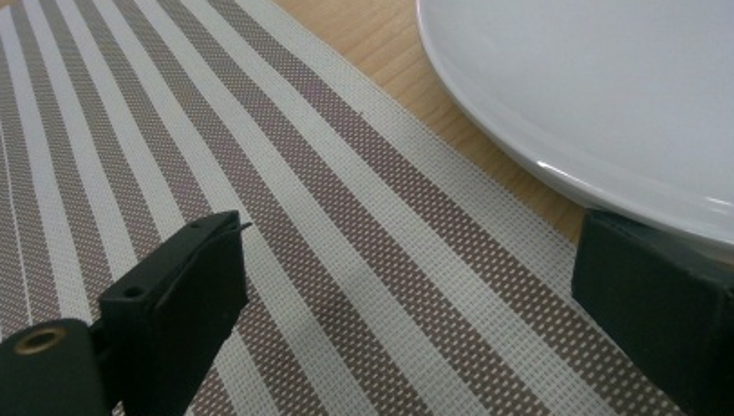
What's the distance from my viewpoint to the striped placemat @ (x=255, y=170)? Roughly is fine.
Approximately 16 cm
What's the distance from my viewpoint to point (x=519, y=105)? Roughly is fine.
Approximately 11 cm
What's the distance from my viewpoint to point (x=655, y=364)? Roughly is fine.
Approximately 7 cm
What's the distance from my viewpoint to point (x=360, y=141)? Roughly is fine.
Approximately 15 cm
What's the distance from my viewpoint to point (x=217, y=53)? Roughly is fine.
Approximately 20 cm
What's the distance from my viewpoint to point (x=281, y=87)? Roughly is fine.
Approximately 18 cm
